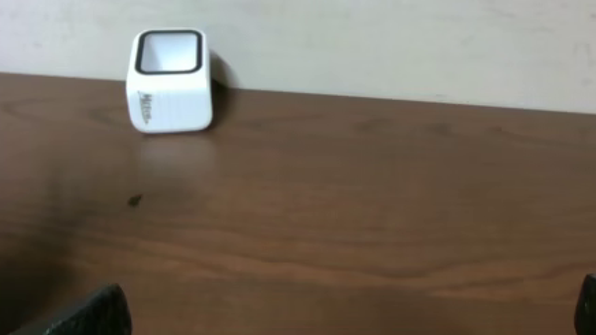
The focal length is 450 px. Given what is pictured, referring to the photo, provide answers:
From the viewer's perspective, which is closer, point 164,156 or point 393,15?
point 164,156

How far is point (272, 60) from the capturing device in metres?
0.602

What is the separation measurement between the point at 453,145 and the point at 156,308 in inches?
13.66

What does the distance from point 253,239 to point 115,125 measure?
0.888ft

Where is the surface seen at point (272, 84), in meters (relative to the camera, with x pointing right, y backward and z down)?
(-0.034, -0.620, -0.116)

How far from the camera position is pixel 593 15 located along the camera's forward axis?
0.497 m

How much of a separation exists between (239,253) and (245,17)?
0.346 m

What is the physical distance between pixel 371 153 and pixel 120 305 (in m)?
0.394

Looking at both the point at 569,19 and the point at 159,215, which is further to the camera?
the point at 569,19

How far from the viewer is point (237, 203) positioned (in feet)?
1.325

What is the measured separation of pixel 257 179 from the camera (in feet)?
1.429

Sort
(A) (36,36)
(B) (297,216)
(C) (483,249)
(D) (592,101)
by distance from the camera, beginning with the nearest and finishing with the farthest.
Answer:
(C) (483,249) → (B) (297,216) → (D) (592,101) → (A) (36,36)

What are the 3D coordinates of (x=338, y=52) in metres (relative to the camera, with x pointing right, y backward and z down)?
(0.054, -0.579, -0.151)

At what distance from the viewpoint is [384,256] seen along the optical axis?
1.122 feet

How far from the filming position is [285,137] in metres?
0.509

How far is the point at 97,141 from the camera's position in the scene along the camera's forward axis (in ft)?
1.649

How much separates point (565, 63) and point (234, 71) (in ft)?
1.437

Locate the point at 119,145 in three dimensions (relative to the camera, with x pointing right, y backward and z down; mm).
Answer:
(-190, -496, -24)

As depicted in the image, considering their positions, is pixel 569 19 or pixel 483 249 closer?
pixel 483 249

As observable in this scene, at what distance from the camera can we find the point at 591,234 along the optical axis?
0.356m

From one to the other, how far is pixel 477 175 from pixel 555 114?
21.7 centimetres

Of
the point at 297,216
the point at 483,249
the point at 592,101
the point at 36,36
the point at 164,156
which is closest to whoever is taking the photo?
the point at 483,249

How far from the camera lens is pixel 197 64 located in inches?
20.22
